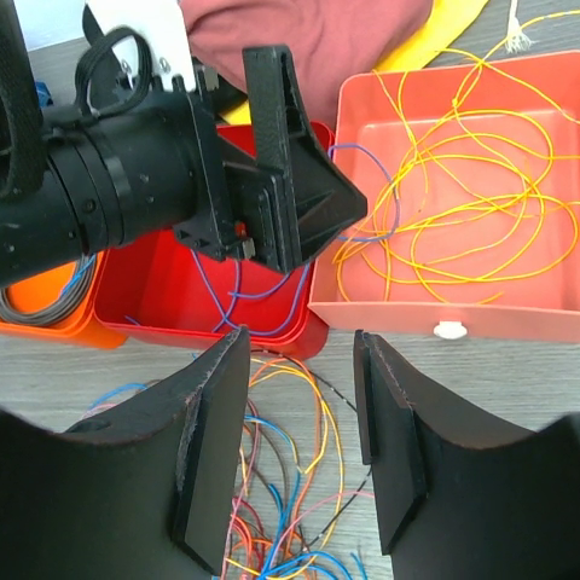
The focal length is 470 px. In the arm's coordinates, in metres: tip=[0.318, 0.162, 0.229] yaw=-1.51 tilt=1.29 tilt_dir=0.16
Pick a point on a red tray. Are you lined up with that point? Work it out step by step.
Red tray: at (155, 299)
Where the gripper would land if lowered straight down: (403, 425)
Error right in the picture: about -0.216 m
Error up in the picture: about 0.117 m
Picture right, in the arm's axes = (cos(yaw), sin(yaw)) = (cos(-1.51), sin(-1.51)) = (0.061, -0.998)
Picture up, in the arm's axes = (-sin(yaw), cos(yaw)) = (0.998, 0.061)
Move = error right * picture right + error up * picture up = -0.216 * (0.061, -0.998) + 0.117 * (0.998, 0.061) = (0.104, 0.223) m
New position = tip + move = (0.318, 0.162) + (0.104, 0.223) = (0.422, 0.385) m
Length of the move = sqrt(0.104^2 + 0.223^2) = 0.246 m
Lined up (within 0.02 m)? 0.246 >= 0.02, so no
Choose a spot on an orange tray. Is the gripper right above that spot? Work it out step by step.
Orange tray: at (520, 317)
Where the gripper would land if lowered straight down: (403, 425)
Error right in the picture: about 0.082 m
Error up in the picture: about 0.054 m
Picture right, in the arm's axes = (cos(yaw), sin(yaw)) = (cos(-1.51), sin(-1.51)) = (0.061, -0.998)
Picture up, in the arm's axes = (-sin(yaw), cos(yaw)) = (0.998, 0.061)
Move = error right * picture right + error up * picture up = 0.082 * (0.061, -0.998) + 0.054 * (0.998, 0.061) = (0.059, -0.079) m
New position = tip + move = (0.318, 0.162) + (0.059, -0.079) = (0.377, 0.083) m
Length of the move = sqrt(0.059^2 + (-0.079)^2) = 0.099 m
Lined up (within 0.02 m)? 0.099 >= 0.02, so no
